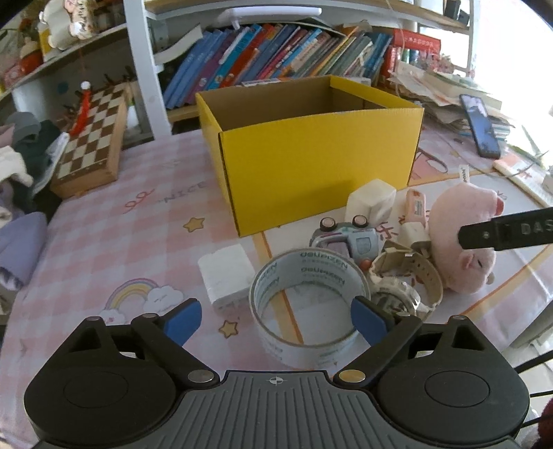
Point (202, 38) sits 45.6 cm from the camera.
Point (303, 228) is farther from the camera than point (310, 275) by 6.2 cm.
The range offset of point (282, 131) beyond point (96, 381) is 16.5 cm.
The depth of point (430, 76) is 49.3 cm.
